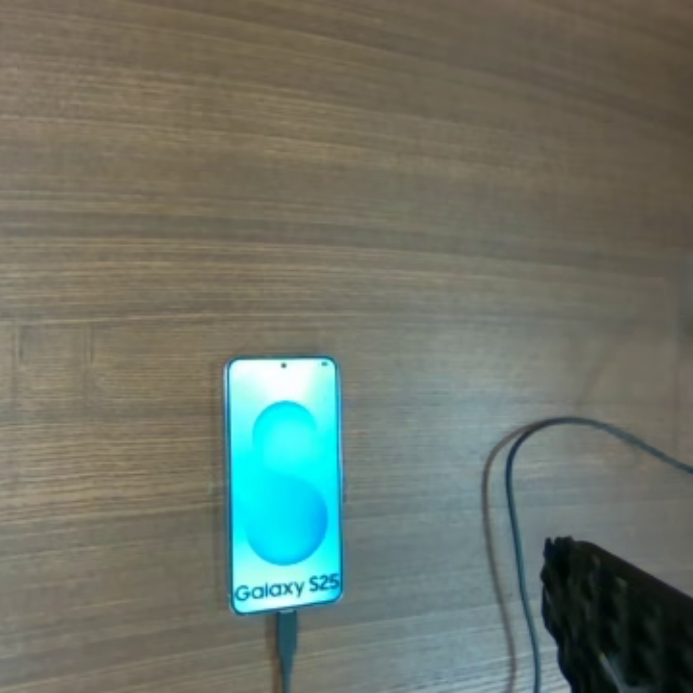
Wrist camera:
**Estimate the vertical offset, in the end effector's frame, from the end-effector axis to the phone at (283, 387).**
11.0 cm down

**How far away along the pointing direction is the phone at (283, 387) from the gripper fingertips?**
~24.8 cm

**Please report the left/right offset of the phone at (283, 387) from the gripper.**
1.1 cm to the right

